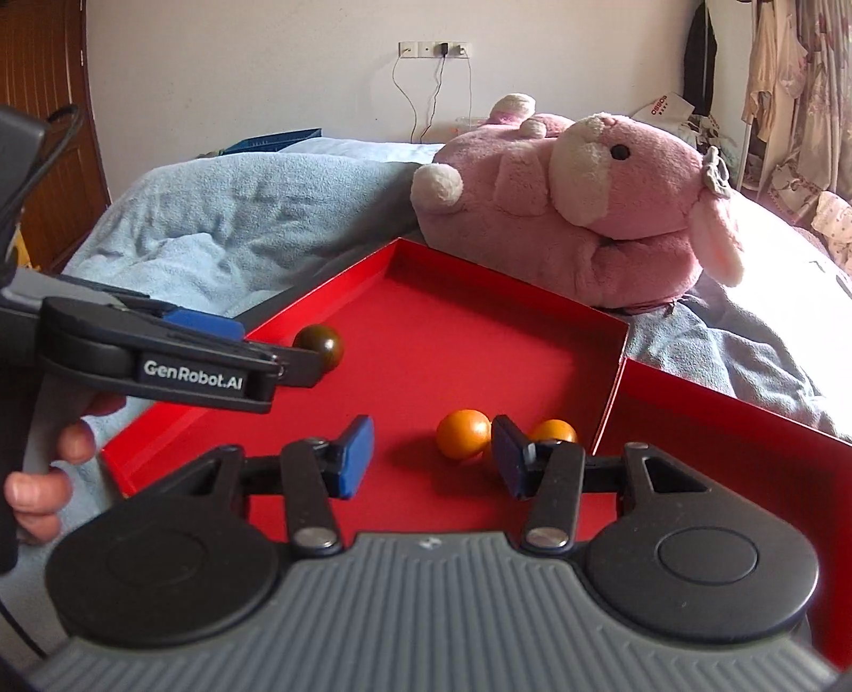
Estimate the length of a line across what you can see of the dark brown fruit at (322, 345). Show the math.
True size ~ 3.7 cm
Opposite edges: (301, 329), (341, 359)
Size in pixels = sqrt((341 - 301)**2 + (359 - 329)**2) = 50 px
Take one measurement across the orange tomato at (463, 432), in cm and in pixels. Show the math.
True size ~ 3.1 cm
Opposite edges: (463, 409), (463, 460)
Size in pixels = 460 - 409 = 51 px
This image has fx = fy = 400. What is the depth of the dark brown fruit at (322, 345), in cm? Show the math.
Depth = focal length * true size / size in pixels = 400 * 3.7 / 50 = 29.6 cm
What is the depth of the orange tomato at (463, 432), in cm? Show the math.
Depth = focal length * true size / size in pixels = 400 * 3.1 / 51 = 24.3 cm
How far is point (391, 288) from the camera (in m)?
0.380
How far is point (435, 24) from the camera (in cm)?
150.0
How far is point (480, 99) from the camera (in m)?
1.729
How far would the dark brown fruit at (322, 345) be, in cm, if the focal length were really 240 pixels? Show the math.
Depth = focal length * true size / size in pixels = 240 * 3.7 / 50 = 17.8 cm
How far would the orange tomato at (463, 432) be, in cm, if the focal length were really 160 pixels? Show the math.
Depth = focal length * true size / size in pixels = 160 * 3.1 / 51 = 9.7 cm
